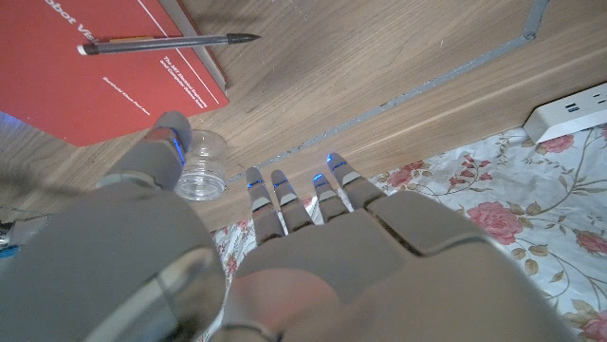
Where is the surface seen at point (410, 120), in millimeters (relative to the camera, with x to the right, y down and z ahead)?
(208, -96, 397)

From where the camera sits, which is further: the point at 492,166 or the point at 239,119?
the point at 492,166

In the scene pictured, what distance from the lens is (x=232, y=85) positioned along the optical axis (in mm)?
288

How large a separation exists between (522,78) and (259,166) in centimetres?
48.3

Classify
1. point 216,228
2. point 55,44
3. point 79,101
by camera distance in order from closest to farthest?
point 55,44 → point 79,101 → point 216,228

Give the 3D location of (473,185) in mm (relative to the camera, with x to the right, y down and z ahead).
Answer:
(378, 19, 458)

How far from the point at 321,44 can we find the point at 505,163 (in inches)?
18.75

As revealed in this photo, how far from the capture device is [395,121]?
39.4cm

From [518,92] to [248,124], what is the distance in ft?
1.529

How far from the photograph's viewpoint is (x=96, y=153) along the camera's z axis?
14.88 inches

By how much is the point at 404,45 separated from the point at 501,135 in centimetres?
39.2

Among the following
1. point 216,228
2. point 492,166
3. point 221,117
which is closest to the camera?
point 221,117

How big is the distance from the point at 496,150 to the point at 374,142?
0.928ft

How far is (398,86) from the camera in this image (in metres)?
0.323

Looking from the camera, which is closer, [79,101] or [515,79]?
[79,101]

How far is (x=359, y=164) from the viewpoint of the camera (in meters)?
0.527

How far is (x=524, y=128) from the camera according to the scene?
0.455 m

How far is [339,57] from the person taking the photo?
26.9cm

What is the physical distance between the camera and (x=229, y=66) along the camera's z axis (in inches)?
10.35

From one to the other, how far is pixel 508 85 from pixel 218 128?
18.98 inches

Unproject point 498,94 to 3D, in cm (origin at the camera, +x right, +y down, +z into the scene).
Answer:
(34.2, -12.8, 36.4)

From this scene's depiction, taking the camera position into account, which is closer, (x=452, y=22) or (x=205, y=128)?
(x=452, y=22)

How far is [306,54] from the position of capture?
0.856 ft
